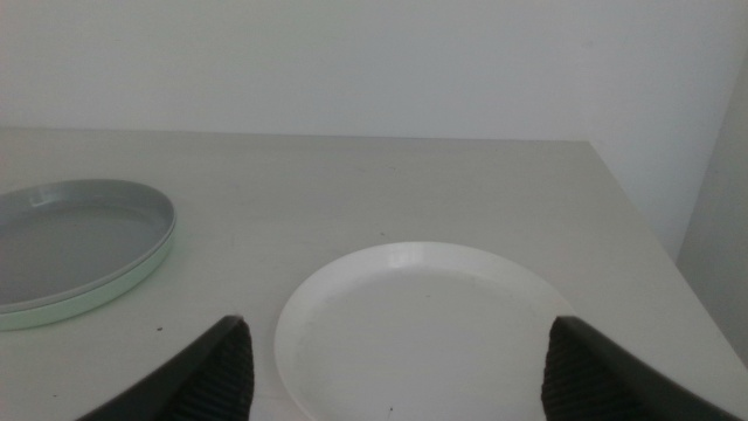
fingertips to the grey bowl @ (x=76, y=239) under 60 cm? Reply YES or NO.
YES
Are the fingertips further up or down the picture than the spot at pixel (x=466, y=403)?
up
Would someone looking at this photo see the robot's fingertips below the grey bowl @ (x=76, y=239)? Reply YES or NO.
YES
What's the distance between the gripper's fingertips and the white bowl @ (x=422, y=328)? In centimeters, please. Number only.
23.1
